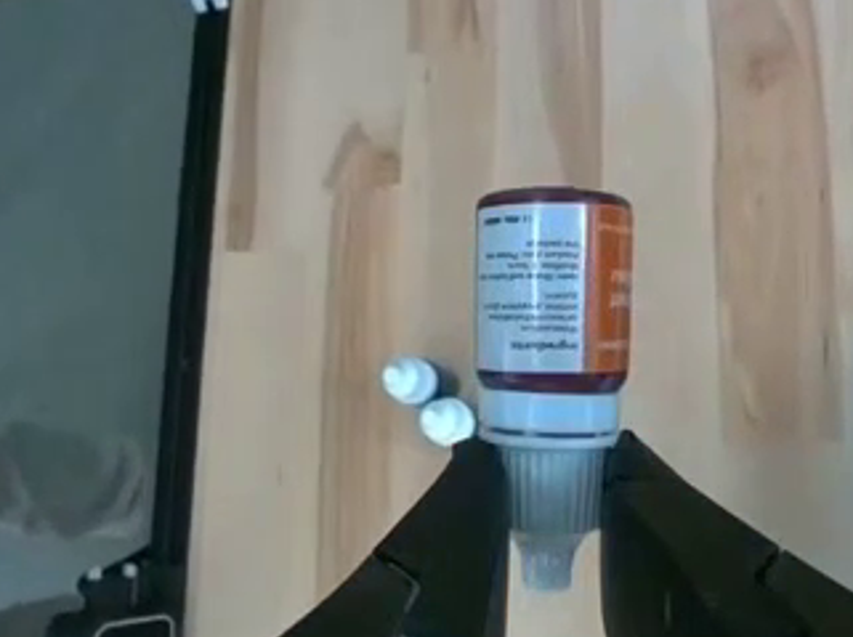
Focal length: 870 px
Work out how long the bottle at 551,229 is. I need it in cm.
4.7 centimeters end to end.

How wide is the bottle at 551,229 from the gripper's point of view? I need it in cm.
That'd be about 1.6 centimeters.

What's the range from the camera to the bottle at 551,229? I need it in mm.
Approximately 97 millimeters.

